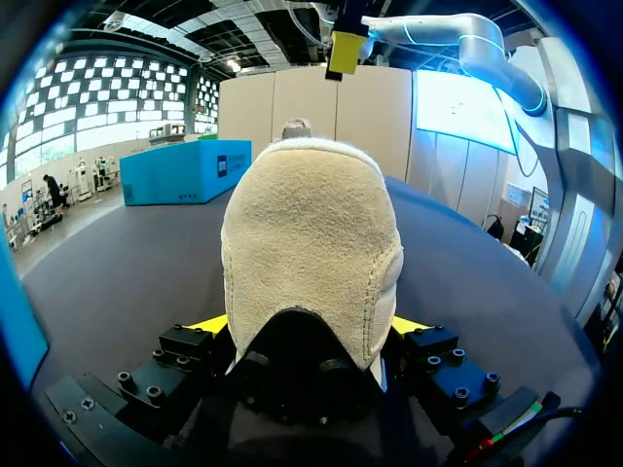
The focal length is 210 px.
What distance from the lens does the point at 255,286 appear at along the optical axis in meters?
0.076

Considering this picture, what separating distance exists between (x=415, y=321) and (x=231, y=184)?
1.793ft

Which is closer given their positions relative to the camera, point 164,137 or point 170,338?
point 170,338

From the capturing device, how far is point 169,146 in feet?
1.118

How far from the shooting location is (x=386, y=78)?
1585 millimetres

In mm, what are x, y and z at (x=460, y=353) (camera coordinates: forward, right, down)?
(60, 65, 50)

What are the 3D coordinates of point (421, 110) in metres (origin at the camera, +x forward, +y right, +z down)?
(1.480, 1.064, -1.226)

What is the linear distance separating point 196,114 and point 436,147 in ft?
18.828

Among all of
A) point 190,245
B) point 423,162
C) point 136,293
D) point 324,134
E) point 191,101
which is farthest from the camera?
point 191,101

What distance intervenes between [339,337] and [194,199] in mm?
439

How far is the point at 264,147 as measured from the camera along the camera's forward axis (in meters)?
2.332

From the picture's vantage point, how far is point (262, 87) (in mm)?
2005

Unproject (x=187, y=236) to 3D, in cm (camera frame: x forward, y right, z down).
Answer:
(26.1, -17.7, -0.2)

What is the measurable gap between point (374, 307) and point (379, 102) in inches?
91.33

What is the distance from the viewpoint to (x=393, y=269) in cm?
7.9

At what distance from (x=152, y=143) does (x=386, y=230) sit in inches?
181.68

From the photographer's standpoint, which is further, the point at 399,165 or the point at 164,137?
the point at 164,137

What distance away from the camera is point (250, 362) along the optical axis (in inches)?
2.45

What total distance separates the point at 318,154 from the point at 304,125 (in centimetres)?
198.7

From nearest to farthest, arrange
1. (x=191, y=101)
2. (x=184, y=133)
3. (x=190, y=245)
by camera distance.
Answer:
(x=190, y=245)
(x=184, y=133)
(x=191, y=101)

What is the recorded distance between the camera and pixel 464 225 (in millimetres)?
368

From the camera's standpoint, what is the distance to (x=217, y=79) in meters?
4.334
